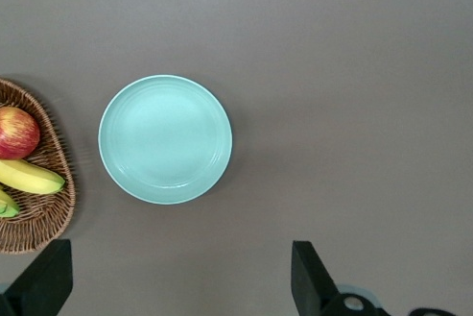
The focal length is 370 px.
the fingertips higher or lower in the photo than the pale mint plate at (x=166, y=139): lower
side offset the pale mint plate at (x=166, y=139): 5.2 centimetres to the left
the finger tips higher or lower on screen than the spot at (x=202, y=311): higher
